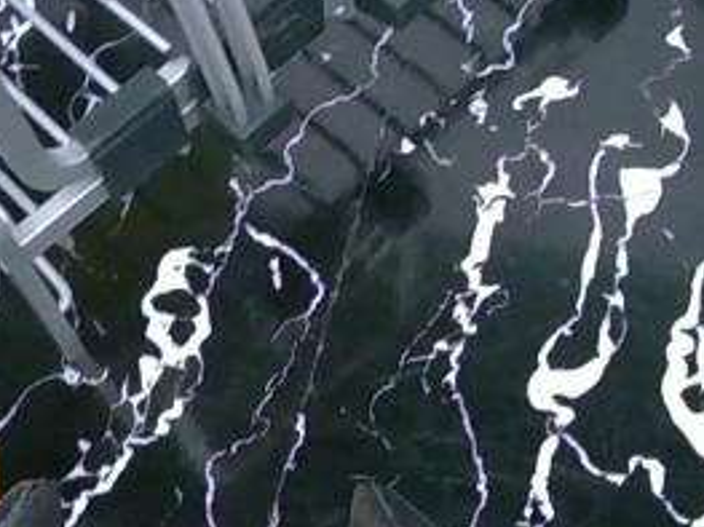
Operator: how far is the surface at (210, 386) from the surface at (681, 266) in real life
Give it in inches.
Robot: 6.2 inches
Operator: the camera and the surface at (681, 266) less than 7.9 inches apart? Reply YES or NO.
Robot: NO
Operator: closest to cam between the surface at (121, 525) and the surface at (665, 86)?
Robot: the surface at (121, 525)
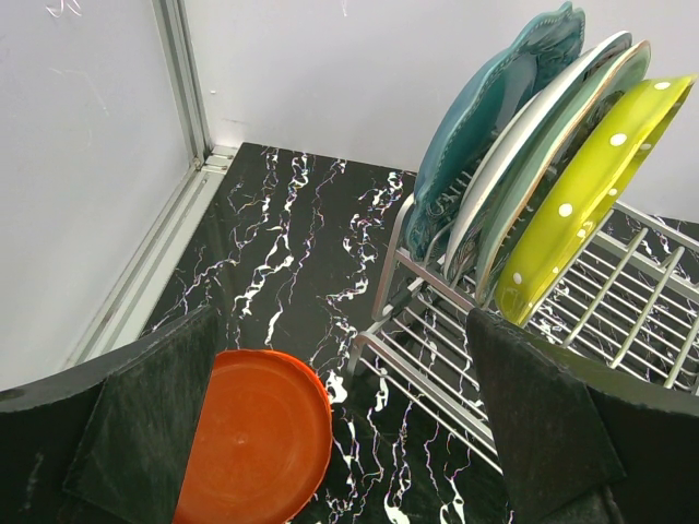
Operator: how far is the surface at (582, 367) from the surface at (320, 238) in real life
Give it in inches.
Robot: 21.1 inches
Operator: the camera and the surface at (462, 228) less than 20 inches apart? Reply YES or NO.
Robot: YES
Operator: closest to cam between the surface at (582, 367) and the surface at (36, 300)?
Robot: the surface at (582, 367)
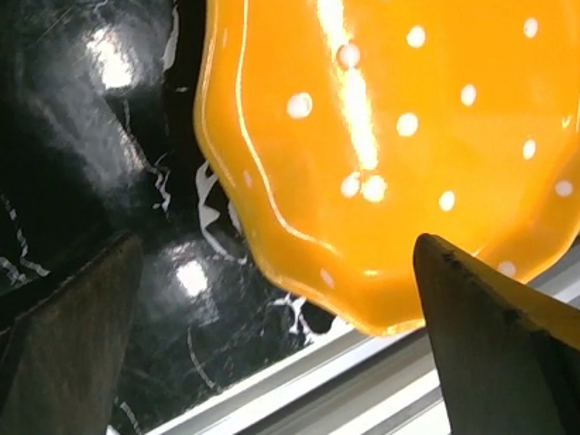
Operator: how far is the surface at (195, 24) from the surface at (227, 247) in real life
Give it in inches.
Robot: 3.0 inches
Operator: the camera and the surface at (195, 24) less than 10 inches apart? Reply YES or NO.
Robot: YES
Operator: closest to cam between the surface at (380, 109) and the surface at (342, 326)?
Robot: the surface at (380, 109)
